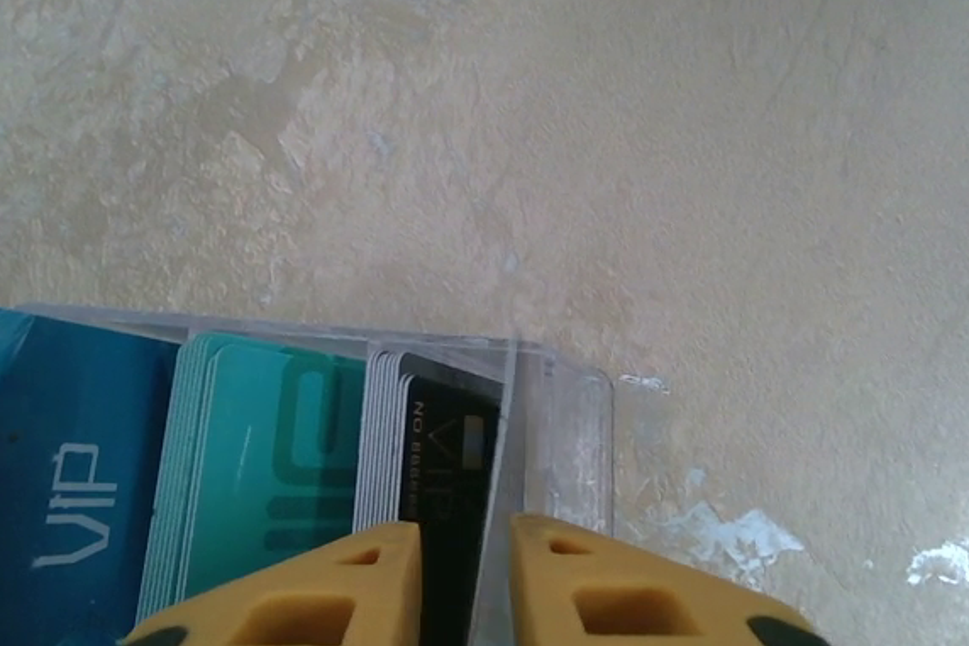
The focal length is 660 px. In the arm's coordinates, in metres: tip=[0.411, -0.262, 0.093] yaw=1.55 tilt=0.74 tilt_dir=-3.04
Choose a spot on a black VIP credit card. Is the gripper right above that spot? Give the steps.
Black VIP credit card: pixel (451, 424)
Spot straight below the gripper: (480, 529)
Gap right in the picture: about -0.005 m
Gap up in the picture: about 0.020 m
Picture right, in the arm's axes = (cos(yaw), sin(yaw)) = (cos(1.55), sin(1.55)) = (0.021, 1.000)
Picture up, in the arm's axes = (-sin(yaw), cos(yaw)) = (-1.000, 0.021)
Move = gap right * picture right + gap up * picture up = -0.005 * (0.021, 1.000) + 0.020 * (-1.000, 0.021) = (-0.020, -0.005) m
Target = tip + move = (0.411, -0.262) + (-0.020, -0.005) = (0.391, -0.267) m
Distance to move = sqrt((-0.020)^2 + (-0.005)^2) = 0.021 m
Lined up (within 0.02 m)? 0.021 >= 0.02, so no
